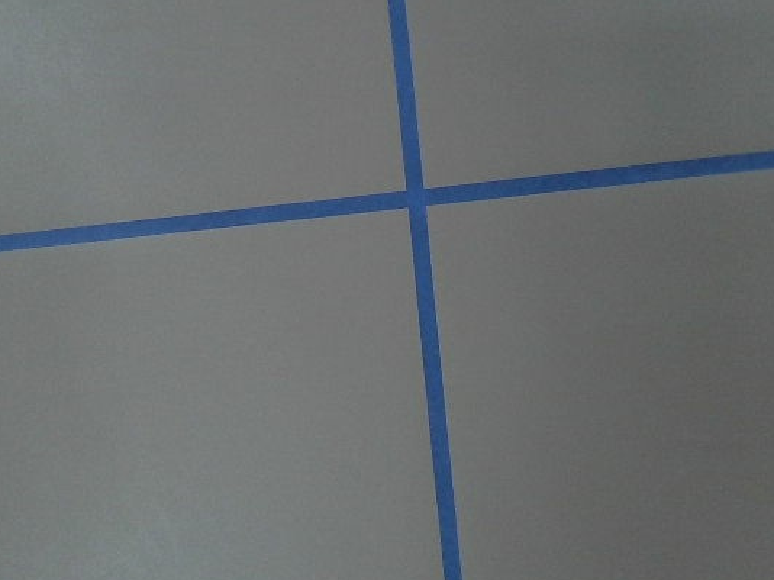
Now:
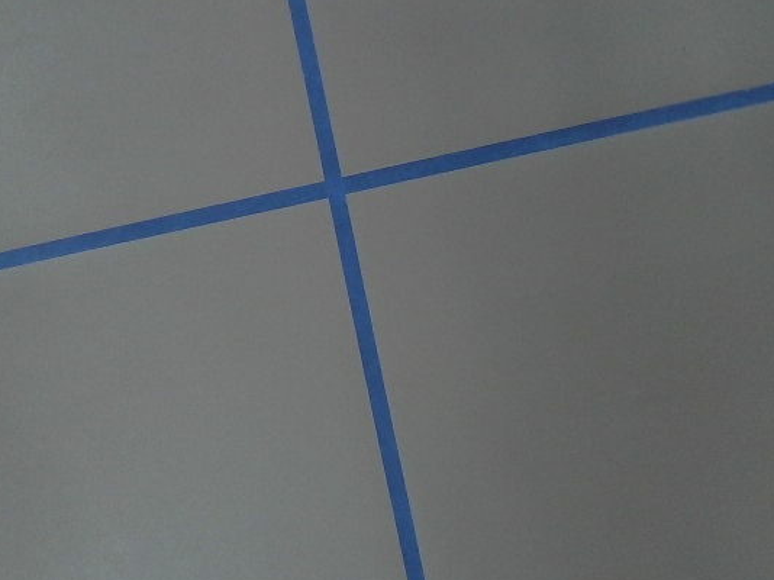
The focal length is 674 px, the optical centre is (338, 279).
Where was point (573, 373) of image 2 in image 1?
[637, 411]
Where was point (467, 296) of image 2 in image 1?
[537, 321]
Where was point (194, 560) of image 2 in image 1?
[237, 548]
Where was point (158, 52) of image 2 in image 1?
[255, 47]
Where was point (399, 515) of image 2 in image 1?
[444, 531]
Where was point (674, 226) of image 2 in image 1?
[759, 274]
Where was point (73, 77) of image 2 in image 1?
[170, 63]
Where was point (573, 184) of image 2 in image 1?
[658, 220]
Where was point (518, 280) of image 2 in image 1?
[591, 311]
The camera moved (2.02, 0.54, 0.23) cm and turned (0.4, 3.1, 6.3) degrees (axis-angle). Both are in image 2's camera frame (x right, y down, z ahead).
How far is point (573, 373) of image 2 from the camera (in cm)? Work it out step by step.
Match in image 1: (637, 411)
Lens distortion: small
Without the rotation = (637, 411) rotated by (-0.4, -3.1, -6.3) degrees = (607, 382)
Shift in x = 607 - 573 = 34 px
Pixels from centre = 607 - 338 = 269 px
Depth = (focal length * move right - pixels from centre * move ahead) / shift = (674 * 2.02 - 269 * 0.23) / 34 = (1361.48 - 61.87) / 34 = 1299.61 / 34 = 38.2 cm
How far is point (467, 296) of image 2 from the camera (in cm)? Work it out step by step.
Match in image 1: (537, 321)
Lens distortion: small
Without the rotation = (537, 321) rotated by (-0.4, -3.1, -6.3) degrees = (502, 305)
Shift in x = 502 - 467 = 35 px
Pixels from centre = 502 - 338 = 164 px
Depth = (focal length * move right - pixels from centre * move ahead) / shift = (674 * 2.02 - 164 * 0.23) / 35 = (1361.48 - 37.72) / 35 = 1323.76 / 35 = 37.8 cm
